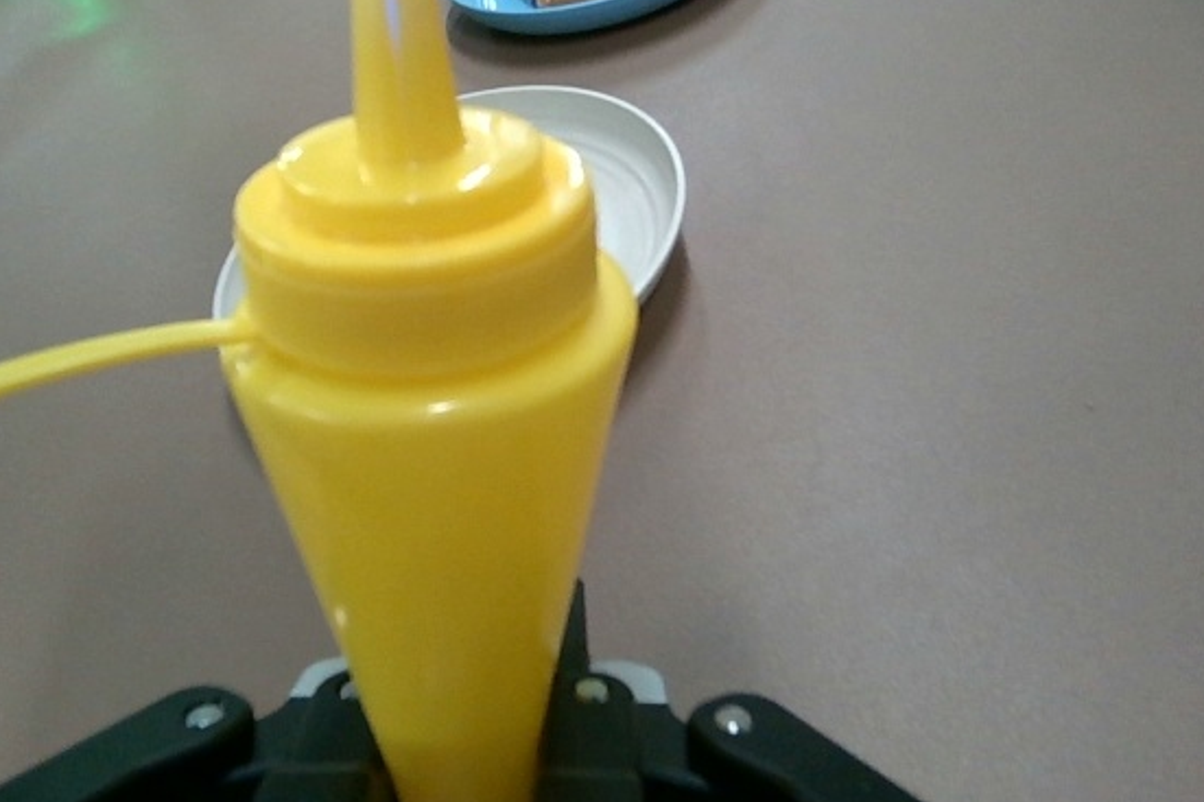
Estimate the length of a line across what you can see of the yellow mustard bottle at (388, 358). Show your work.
True size: about 4.2 cm
Edges: (244, 415), (616, 270)
Apparent size = sqrt((616 - 244)^2 + (415 - 270)^2) = 399 px
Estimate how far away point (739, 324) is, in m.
0.30
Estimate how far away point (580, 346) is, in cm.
8.5
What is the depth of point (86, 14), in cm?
72.9
